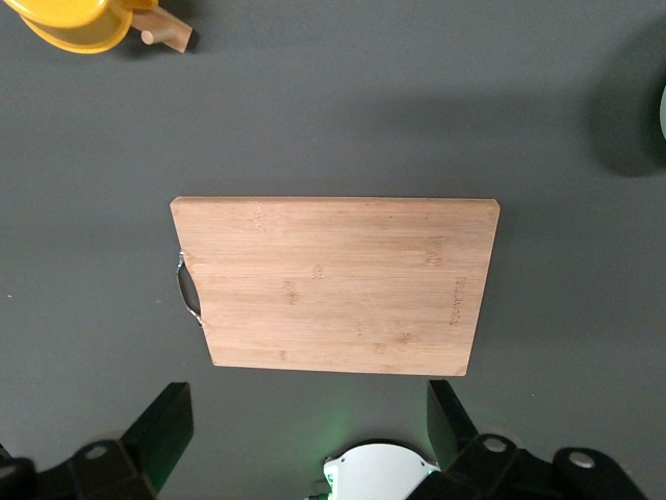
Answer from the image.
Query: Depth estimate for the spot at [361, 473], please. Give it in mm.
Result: Roughly 589 millimeters.
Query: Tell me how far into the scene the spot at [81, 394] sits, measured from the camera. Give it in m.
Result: Roughly 0.612 meters.
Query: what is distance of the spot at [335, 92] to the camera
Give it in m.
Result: Roughly 0.357 meters.
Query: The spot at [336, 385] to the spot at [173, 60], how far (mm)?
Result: Roughly 429 millimeters.
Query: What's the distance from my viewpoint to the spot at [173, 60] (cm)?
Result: Roughly 35.4 centimeters.
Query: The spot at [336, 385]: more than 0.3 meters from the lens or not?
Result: Yes.
